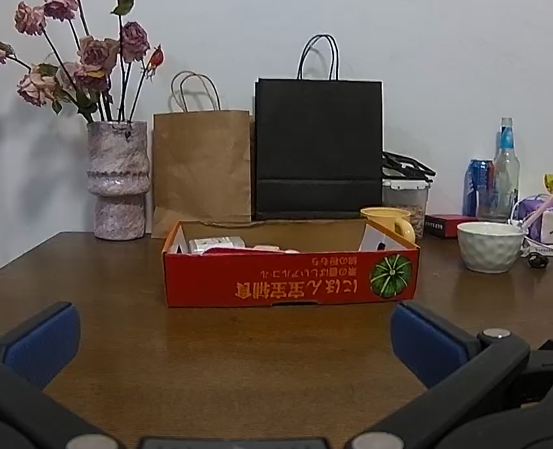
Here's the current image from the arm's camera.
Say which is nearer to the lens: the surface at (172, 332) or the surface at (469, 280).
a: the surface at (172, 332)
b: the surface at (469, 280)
a: the surface at (172, 332)
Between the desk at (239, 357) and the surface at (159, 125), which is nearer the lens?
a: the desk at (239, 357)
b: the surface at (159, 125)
a: the desk at (239, 357)
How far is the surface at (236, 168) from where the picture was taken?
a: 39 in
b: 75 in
a: 39 in
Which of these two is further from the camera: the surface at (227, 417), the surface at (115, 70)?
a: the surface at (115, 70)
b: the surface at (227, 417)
a: the surface at (115, 70)
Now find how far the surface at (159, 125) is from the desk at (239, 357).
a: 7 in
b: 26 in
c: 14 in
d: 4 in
b: 26 in
